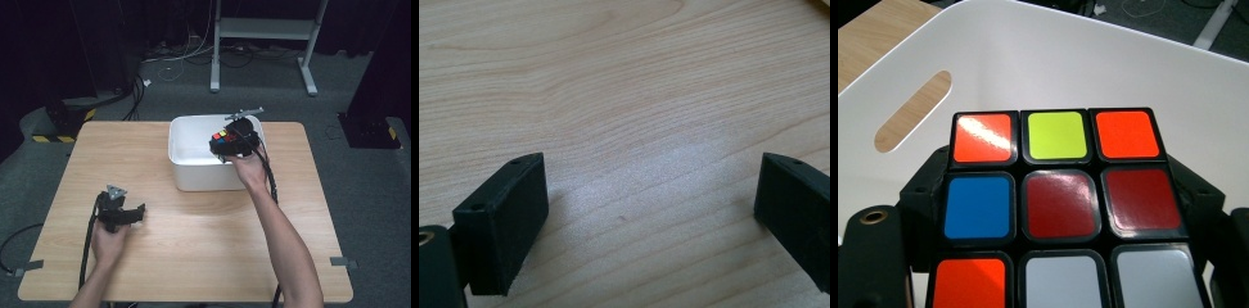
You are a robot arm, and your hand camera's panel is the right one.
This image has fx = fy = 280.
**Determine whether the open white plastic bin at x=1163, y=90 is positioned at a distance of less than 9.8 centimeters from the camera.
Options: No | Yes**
No

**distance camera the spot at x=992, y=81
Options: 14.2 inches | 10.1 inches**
10.1 inches

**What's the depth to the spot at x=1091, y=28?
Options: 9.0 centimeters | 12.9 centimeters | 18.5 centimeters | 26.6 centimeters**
18.5 centimeters

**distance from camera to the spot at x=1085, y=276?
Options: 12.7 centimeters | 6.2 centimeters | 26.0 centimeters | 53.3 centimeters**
6.2 centimeters

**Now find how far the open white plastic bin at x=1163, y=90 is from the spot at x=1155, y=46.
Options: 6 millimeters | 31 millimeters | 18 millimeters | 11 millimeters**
31 millimeters

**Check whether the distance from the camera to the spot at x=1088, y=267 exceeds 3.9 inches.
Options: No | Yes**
No

